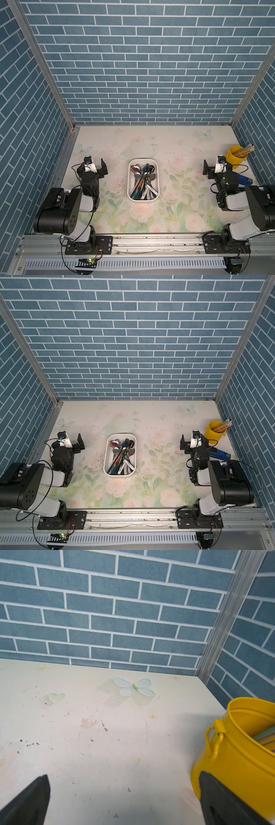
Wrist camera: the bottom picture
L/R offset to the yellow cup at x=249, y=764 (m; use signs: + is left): -0.121
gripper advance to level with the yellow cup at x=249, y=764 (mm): 39
